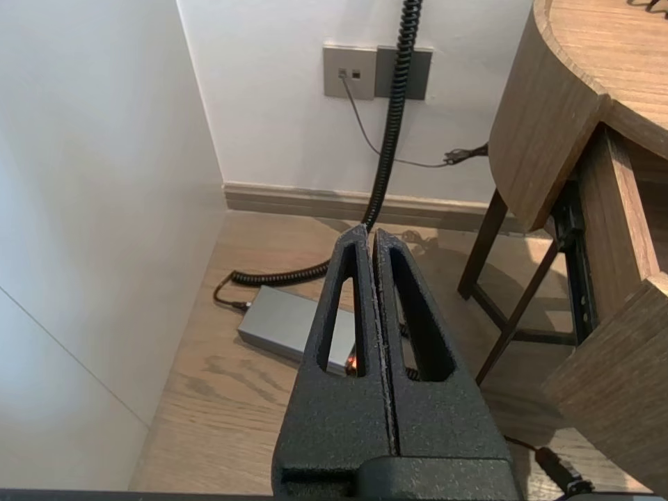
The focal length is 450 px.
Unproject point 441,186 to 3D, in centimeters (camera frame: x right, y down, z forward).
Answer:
(22.3, -13.4, 93.9)

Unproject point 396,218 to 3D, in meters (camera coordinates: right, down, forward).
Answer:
(0.141, -0.073, 1.023)

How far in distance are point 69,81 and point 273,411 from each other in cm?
57.9

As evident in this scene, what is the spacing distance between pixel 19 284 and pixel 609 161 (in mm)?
542

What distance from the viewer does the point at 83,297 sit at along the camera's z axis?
0.555m

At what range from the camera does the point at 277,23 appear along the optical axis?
2.324 feet

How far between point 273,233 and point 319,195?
13.5 centimetres

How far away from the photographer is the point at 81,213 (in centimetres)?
53.1

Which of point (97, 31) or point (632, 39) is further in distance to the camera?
point (97, 31)

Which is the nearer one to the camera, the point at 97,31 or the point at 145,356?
the point at 97,31

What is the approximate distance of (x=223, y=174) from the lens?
993 millimetres

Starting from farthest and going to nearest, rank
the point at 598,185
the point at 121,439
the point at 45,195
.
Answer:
the point at 121,439 > the point at 45,195 > the point at 598,185

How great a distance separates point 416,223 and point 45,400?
0.770m

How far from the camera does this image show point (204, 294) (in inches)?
36.54

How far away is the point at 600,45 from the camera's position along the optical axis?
0.379 metres

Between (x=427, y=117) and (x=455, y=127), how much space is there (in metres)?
0.056

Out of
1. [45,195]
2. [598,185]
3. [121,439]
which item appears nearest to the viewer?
[598,185]

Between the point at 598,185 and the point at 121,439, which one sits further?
the point at 121,439

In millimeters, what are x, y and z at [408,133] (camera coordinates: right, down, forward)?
(139, -218, 847)

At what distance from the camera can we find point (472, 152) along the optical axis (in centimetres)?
83.9

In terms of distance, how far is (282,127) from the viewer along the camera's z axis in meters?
0.873

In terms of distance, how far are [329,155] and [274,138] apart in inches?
4.48

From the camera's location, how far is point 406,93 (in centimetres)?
77.8
